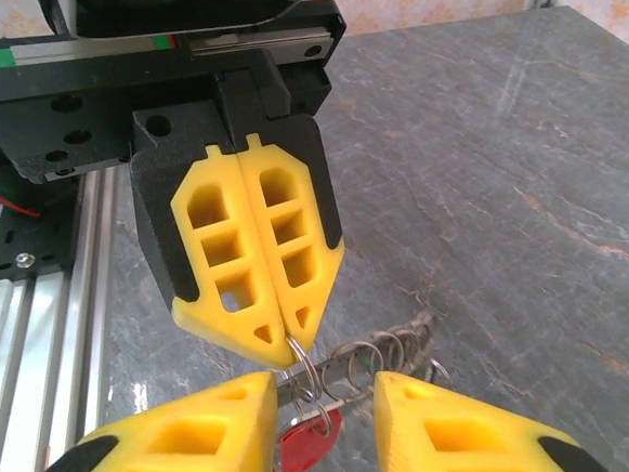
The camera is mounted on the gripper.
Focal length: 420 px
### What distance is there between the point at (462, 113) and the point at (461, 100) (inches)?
About 1.1 inches

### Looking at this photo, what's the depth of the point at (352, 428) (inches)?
About 11.0 inches

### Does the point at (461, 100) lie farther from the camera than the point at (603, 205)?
Yes

